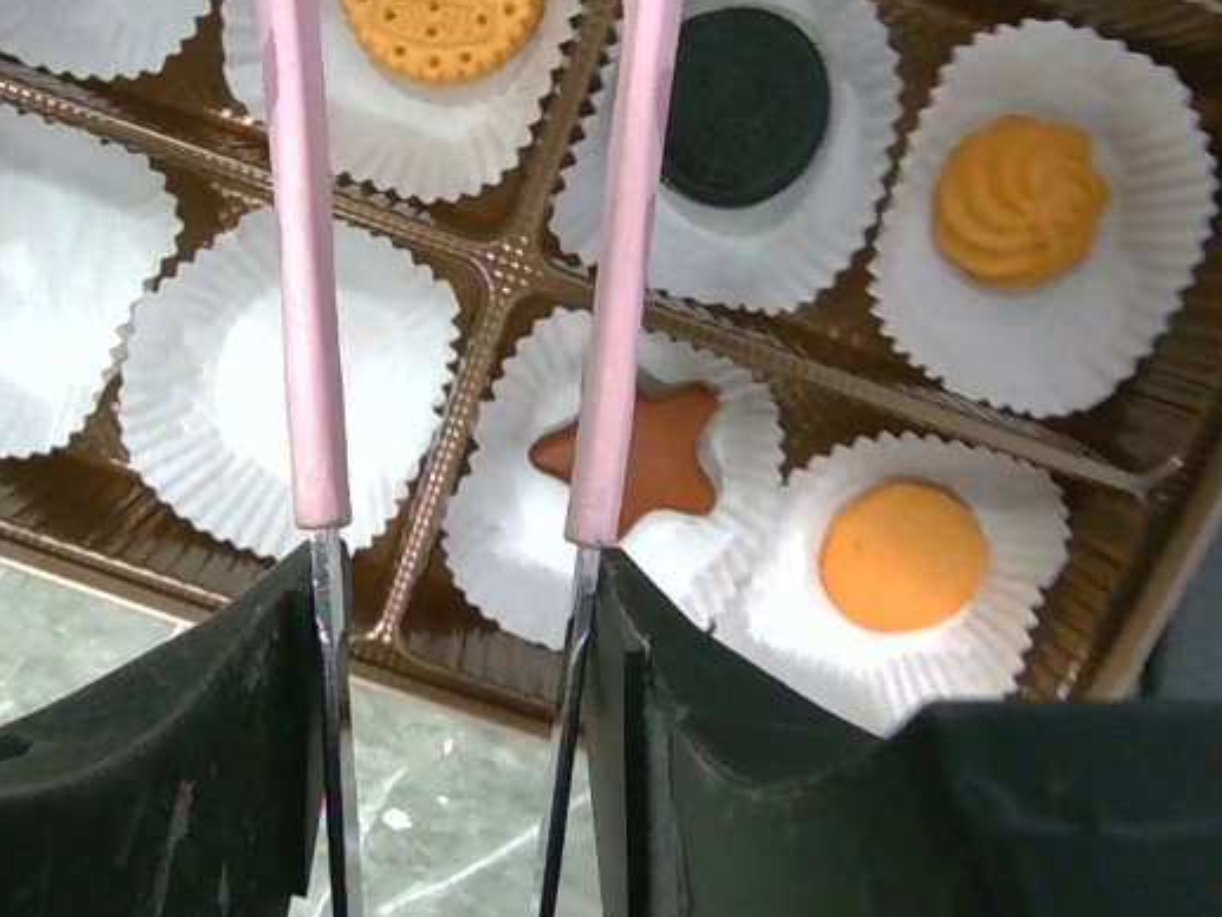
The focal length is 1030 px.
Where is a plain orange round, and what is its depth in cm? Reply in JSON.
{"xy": [899, 554], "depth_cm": 27.1}
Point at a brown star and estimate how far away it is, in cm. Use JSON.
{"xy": [672, 454], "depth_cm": 26.4}
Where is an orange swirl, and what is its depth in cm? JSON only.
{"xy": [1019, 199], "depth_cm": 24.4}
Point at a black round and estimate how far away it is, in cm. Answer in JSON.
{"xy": [743, 72], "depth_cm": 24.1}
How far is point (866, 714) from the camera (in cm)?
27.4
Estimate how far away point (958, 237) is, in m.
0.251
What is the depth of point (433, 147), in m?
0.249
